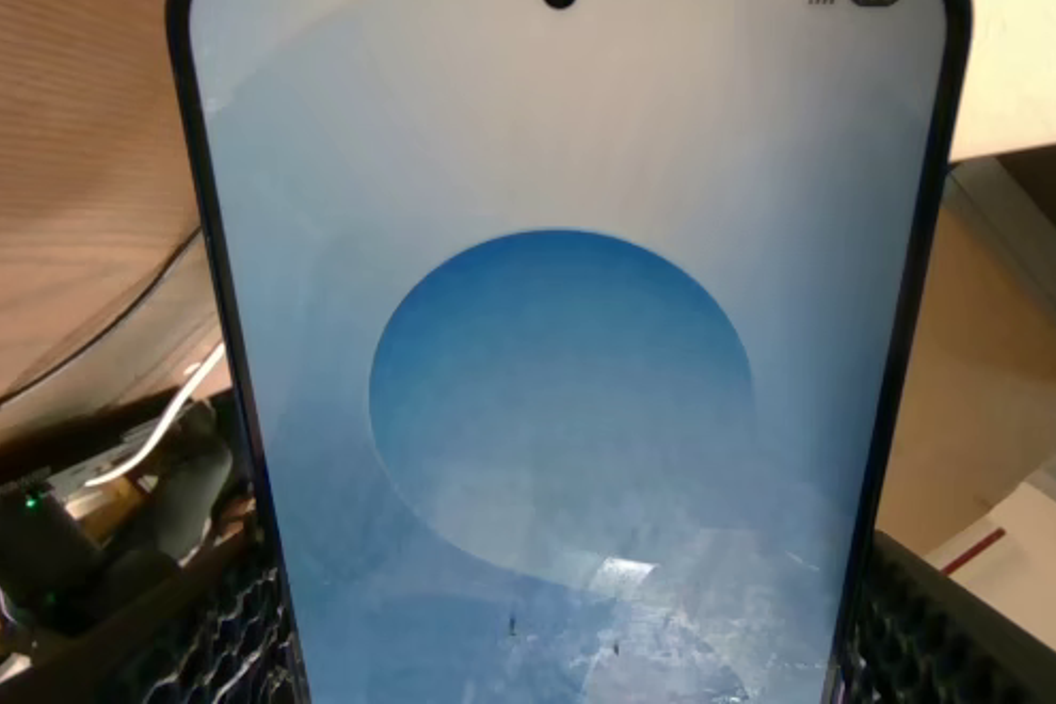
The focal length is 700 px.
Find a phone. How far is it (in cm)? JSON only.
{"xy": [570, 150], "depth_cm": 6.6}
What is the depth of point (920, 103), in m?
0.064
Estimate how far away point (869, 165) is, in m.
0.066
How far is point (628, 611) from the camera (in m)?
0.084
